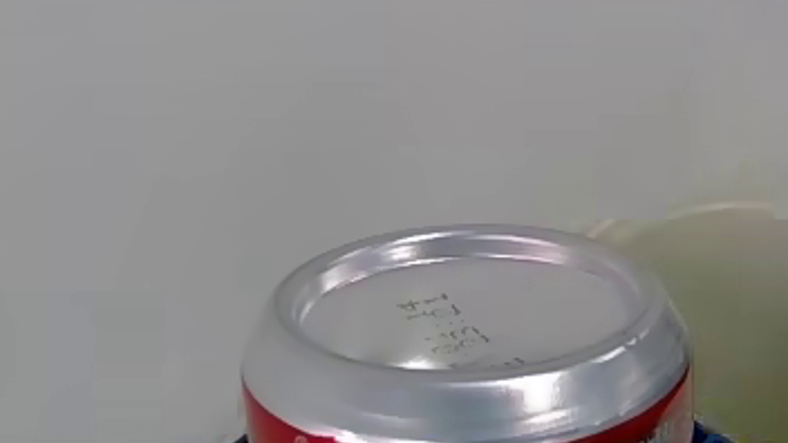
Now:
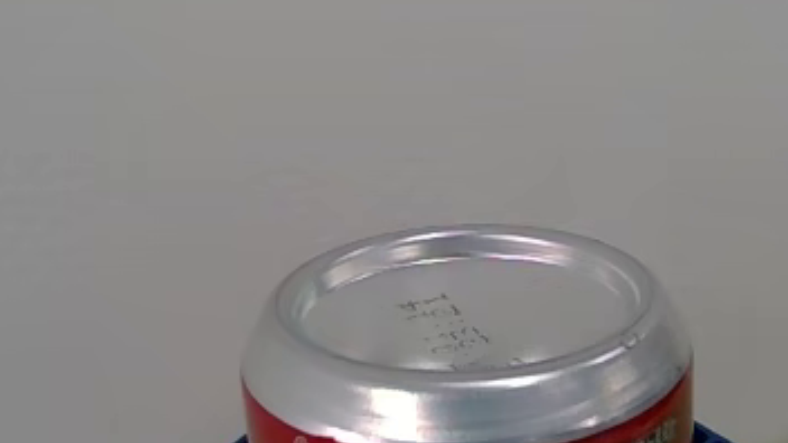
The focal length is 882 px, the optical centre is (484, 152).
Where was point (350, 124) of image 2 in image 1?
[367, 91]
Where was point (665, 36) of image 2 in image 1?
[527, 31]
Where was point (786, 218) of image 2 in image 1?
[595, 122]
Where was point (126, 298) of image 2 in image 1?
[267, 179]
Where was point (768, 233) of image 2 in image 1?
[585, 131]
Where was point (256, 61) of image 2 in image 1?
[325, 65]
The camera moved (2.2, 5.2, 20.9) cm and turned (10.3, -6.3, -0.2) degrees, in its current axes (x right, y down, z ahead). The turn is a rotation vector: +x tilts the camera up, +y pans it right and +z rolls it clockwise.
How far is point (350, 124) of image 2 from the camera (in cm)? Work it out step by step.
Match in image 1: (367, 91)
Lens distortion: small
Without the rotation = (367, 91) rotated by (-10.3, 6.3, 0.2) degrees = (465, 250)
Shift in y = 250 - 124 = 126 px
Pixels from centre = 250 - 152 = 98 px
Depth = (focal length * move down - pixels from centre * move ahead) / shift = (882 * 5.2 - 98 * 20.9) / 126 = (4586.4 - 2048.2) / 126 = 2538.2 / 126 = 20.1 cm
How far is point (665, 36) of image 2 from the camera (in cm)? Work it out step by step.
Match in image 1: (527, 31)
Lens distortion: small
Without the rotation = (527, 31) rotated by (-10.3, 6.3, 0.2) degrees = (625, 190)
Shift in y = 190 - 36 = 154 px
Pixels from centre = 190 - 152 = 38 px
Depth = (focal length * move down - pixels from centre * move ahead) / shift = (882 * 5.2 - 38 * 20.9) / 154 = (4586.4 - 794.2) / 154 = 3792.2 / 154 = 24.6 cm
